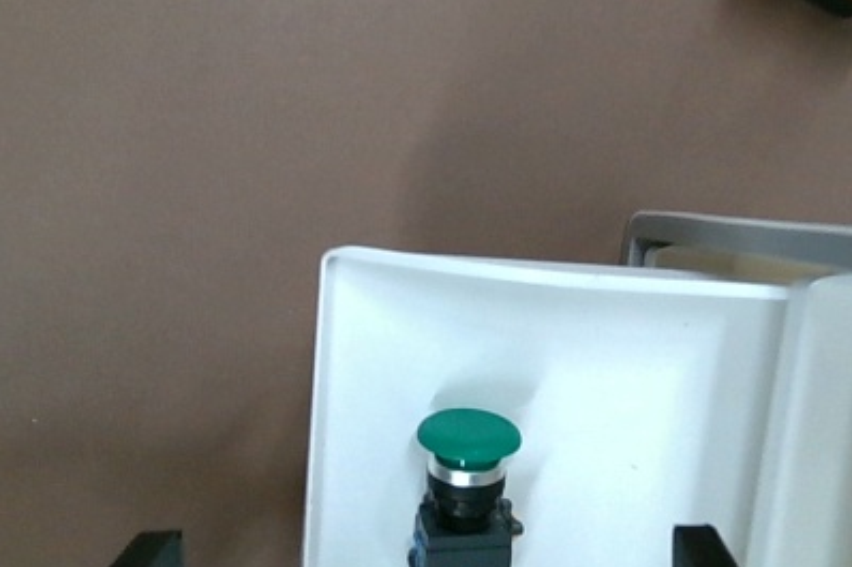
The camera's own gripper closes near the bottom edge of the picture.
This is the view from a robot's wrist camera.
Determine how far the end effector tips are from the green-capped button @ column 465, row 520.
I estimate 10.7 cm.

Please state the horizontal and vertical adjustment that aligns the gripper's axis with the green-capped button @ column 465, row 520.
The gripper should go 0.6 cm right and 4.2 cm down.

